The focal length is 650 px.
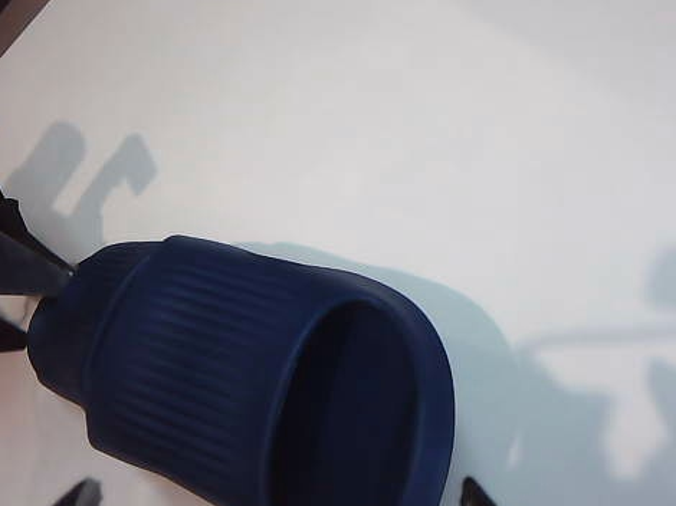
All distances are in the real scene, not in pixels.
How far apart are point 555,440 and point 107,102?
17.86 inches

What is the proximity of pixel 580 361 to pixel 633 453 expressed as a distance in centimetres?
4.3

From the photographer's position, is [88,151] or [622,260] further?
[88,151]

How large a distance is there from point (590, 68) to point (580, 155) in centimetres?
5.2

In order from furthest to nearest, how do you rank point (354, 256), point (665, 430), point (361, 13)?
point (361, 13) → point (354, 256) → point (665, 430)

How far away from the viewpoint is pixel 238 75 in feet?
1.605

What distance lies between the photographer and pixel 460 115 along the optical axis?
37.5 cm

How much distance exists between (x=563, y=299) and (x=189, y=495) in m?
0.233

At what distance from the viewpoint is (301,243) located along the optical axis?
15.74 inches

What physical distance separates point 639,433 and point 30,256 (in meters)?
0.355

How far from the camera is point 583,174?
32.5 cm

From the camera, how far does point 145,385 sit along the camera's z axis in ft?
0.900

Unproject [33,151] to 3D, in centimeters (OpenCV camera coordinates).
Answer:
(-27.3, -9.1, 59.0)

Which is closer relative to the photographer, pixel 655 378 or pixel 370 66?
pixel 655 378

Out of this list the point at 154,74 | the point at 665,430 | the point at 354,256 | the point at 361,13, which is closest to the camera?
the point at 665,430

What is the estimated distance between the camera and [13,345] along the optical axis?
367 millimetres

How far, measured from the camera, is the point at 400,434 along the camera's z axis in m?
0.251

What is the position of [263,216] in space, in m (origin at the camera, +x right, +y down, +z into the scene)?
(-0.048, -0.024, 0.423)

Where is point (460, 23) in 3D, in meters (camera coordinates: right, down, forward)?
(0.076, -0.141, 0.399)

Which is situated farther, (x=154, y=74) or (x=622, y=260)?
(x=154, y=74)

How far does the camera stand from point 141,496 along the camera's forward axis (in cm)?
39.2

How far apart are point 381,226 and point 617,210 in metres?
0.125

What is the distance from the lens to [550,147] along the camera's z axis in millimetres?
340
